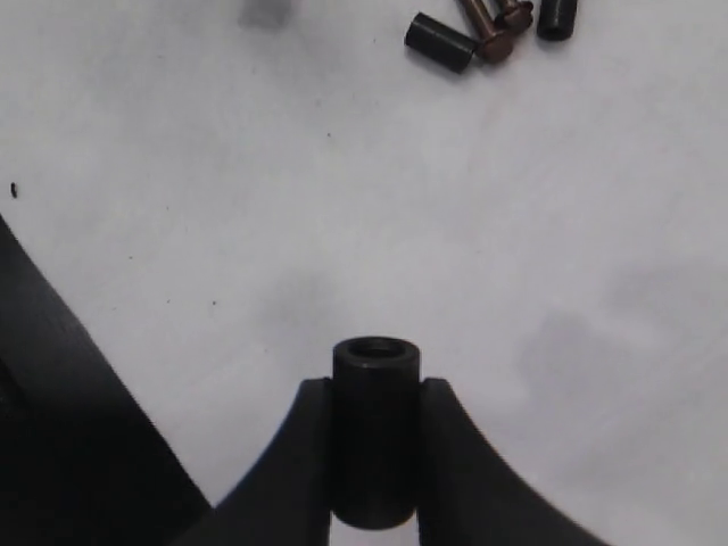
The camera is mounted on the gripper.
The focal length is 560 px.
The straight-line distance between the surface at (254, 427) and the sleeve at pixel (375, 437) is 196 mm.
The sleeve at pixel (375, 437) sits 104 mm from the camera.
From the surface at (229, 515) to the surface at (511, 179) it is 242 mm.
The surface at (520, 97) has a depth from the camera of 289 mm.
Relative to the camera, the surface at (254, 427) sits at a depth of 283 mm.
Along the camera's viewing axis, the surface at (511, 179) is 287 mm out.
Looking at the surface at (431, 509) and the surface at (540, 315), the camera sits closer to the surface at (431, 509).
